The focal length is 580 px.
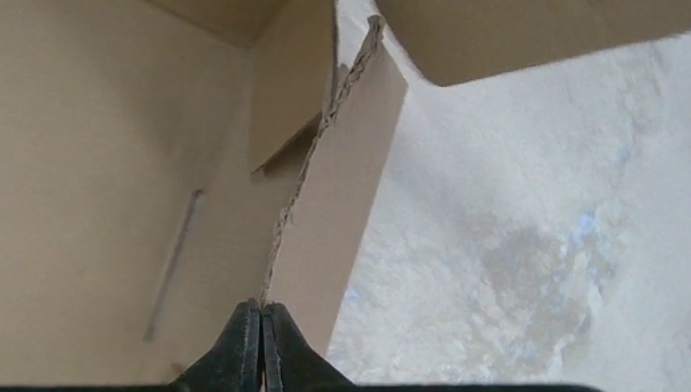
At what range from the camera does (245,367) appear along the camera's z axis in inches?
3.71

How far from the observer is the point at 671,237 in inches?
13.96

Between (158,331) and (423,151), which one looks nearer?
(158,331)

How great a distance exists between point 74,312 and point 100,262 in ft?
0.066

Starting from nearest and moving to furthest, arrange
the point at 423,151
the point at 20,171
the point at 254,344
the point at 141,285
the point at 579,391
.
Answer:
the point at 579,391, the point at 254,344, the point at 20,171, the point at 141,285, the point at 423,151

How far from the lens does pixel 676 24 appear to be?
12.1 cm

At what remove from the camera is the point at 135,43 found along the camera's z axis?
20.4cm

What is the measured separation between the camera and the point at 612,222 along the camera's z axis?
33.2cm

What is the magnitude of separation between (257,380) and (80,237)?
13.5 centimetres

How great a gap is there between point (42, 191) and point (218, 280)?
7.1cm

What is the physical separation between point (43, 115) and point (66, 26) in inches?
1.28

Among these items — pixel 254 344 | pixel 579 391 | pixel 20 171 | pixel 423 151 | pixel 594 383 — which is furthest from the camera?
pixel 594 383

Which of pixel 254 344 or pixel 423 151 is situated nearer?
pixel 254 344

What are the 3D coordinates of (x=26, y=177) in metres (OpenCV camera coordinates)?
(-0.112, -0.007, 0.190)

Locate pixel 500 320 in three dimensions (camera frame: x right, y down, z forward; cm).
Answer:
(7.6, 6.2, 30.0)

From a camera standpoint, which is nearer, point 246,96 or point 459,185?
point 246,96

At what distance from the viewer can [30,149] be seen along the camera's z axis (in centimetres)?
19.0

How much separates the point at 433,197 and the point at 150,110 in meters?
0.135

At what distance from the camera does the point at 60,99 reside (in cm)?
19.4

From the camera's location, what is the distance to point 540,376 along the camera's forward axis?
1.035ft

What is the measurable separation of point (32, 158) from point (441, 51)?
0.141 meters

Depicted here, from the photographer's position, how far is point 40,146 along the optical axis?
19.2 cm

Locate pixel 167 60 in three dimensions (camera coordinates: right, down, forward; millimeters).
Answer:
(-66, -50, 209)
